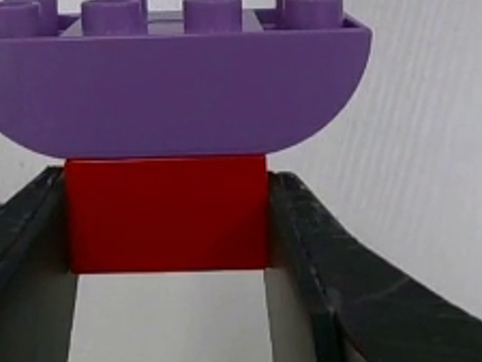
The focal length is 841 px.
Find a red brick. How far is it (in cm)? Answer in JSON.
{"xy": [167, 225], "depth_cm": 13.4}
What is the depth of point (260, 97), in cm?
12.9
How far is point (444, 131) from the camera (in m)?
0.338
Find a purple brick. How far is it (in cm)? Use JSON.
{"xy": [163, 82], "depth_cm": 12.8}
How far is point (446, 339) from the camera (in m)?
0.075
